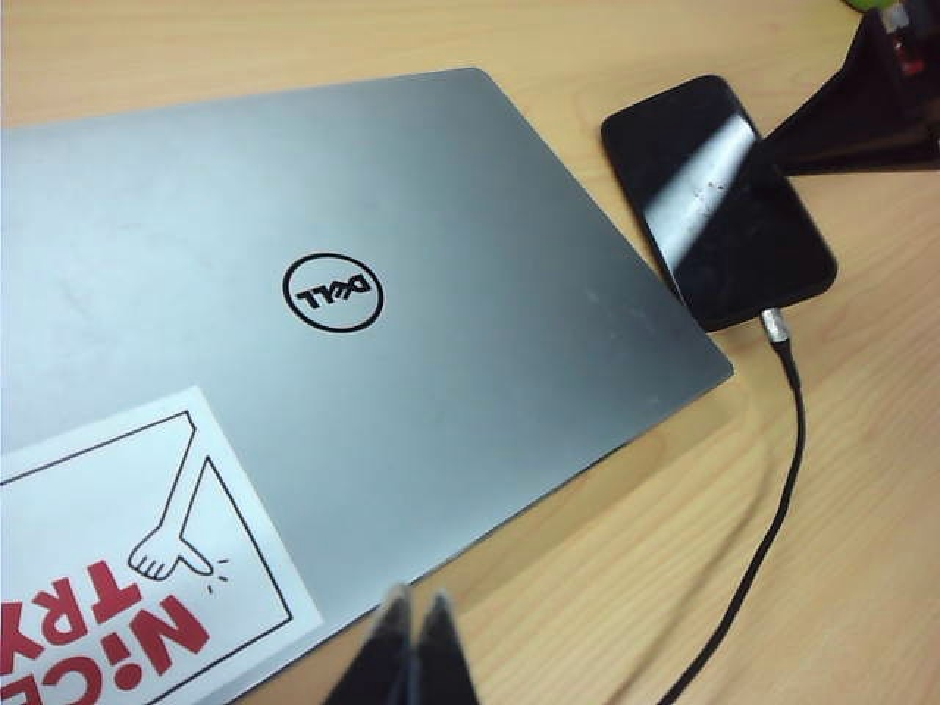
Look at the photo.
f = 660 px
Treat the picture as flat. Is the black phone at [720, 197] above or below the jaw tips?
above
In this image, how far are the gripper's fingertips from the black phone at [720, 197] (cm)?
34.4 centimeters
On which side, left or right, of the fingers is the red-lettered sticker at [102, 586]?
left
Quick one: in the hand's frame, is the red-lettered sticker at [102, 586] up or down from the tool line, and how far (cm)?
down: 7.0 centimeters
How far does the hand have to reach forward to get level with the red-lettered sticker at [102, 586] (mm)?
68 millimeters
